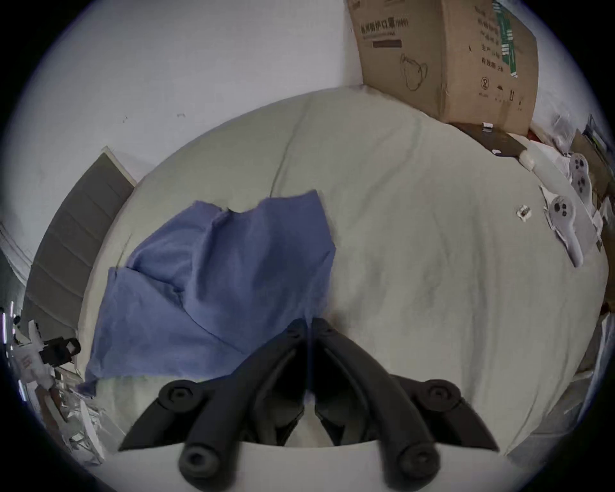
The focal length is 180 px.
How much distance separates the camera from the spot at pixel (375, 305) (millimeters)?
It's about 149 millimeters away.

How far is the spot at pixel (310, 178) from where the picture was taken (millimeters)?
About 262 millimeters.

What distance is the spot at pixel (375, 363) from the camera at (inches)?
That's 2.5 inches.

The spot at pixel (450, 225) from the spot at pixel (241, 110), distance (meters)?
Approximately 0.986 meters.

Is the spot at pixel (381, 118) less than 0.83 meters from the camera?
yes

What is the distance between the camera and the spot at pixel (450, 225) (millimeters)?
About 166 millimeters from the camera.

